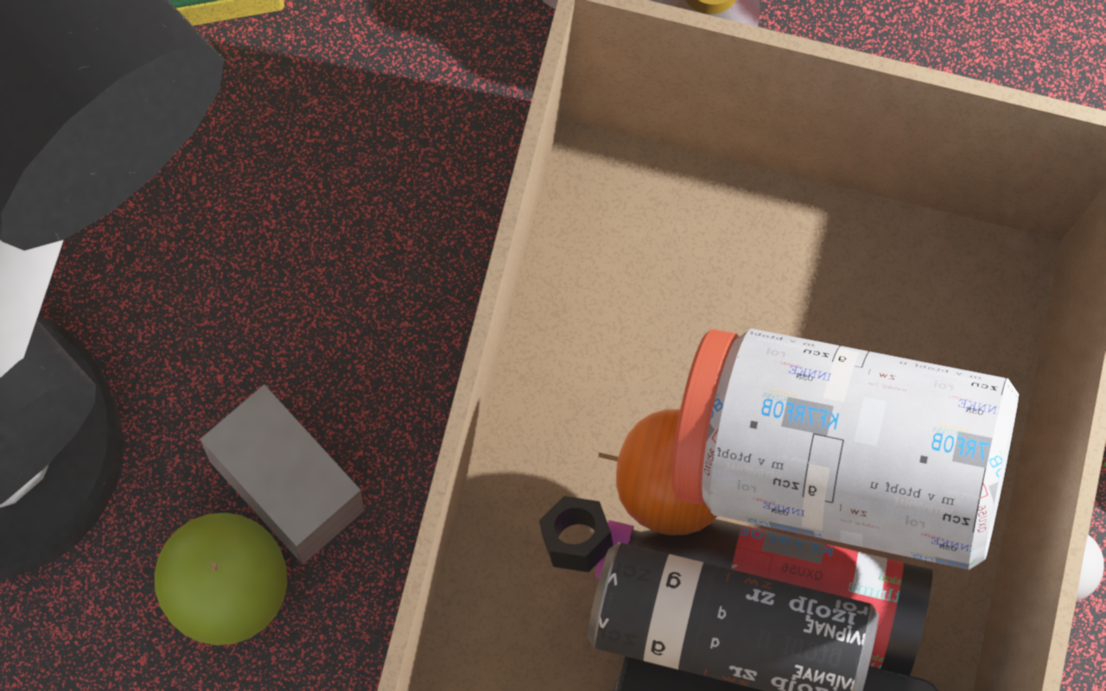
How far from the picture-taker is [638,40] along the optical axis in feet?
3.948

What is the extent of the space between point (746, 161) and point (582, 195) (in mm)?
92

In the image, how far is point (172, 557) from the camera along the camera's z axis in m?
1.209

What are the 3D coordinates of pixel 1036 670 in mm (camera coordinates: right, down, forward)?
(224, 151, 1116)

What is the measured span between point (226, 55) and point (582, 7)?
251mm

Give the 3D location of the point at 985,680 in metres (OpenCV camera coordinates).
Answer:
(0.222, 0.172, 1.234)

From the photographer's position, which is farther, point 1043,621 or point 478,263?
point 478,263

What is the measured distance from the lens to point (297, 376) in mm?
1291

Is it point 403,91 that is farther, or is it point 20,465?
point 403,91

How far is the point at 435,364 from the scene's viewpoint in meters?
1.296

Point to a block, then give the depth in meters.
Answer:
(283, 474), 1.222 meters

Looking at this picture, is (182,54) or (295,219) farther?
(295,219)

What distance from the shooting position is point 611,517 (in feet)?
4.185

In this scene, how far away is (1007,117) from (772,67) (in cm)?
11.8

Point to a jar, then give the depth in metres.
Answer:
(844, 445), 1.079 metres

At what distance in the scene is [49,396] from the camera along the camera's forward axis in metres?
1.077

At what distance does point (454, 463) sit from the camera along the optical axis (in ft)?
3.667

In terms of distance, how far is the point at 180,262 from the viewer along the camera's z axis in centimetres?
130.5

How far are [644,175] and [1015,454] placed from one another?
25.2 cm
